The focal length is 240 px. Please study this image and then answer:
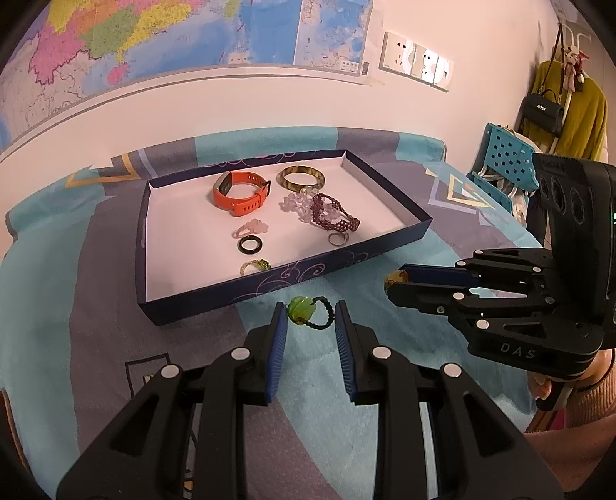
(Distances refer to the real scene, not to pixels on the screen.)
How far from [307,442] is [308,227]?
202 mm

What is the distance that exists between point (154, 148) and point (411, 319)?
39.8 cm

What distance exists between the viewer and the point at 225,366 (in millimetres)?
71

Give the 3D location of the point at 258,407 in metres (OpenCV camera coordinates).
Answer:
(-0.032, 0.102, 0.125)

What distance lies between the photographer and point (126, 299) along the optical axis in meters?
0.157

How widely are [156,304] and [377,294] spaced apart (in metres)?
0.179

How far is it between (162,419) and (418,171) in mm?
496

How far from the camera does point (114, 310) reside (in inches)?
5.77

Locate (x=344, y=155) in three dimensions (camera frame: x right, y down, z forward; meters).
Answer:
(0.056, -0.150, 0.356)

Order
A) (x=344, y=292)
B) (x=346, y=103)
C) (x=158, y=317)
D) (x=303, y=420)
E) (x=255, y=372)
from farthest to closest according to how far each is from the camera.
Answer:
(x=346, y=103) > (x=344, y=292) > (x=158, y=317) > (x=303, y=420) > (x=255, y=372)

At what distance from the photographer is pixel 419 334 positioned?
0.177m

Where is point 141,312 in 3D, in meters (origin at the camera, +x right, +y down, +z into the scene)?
(-0.137, 0.052, 0.153)

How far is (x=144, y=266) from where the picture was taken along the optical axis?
16.2 cm

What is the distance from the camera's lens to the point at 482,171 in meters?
0.710

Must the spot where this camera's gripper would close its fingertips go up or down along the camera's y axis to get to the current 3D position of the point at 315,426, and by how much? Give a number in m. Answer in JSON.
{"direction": "down", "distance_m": 0.079}

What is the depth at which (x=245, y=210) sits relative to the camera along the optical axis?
9.68 inches

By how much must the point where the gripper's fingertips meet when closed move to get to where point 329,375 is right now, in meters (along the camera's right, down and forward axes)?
(0.014, 0.053, 0.017)

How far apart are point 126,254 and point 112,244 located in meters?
0.031

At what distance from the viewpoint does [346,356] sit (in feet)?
0.267

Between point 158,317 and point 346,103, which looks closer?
point 158,317

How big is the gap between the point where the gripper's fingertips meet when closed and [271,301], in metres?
0.063

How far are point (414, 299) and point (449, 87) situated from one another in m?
0.617

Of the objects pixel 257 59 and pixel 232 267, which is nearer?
pixel 232 267

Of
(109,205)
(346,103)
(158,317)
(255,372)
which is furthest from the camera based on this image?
(346,103)

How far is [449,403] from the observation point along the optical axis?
0.165 ft

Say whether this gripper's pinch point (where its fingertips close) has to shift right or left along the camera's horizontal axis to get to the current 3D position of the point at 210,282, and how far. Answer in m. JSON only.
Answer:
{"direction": "left", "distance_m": 0.082}
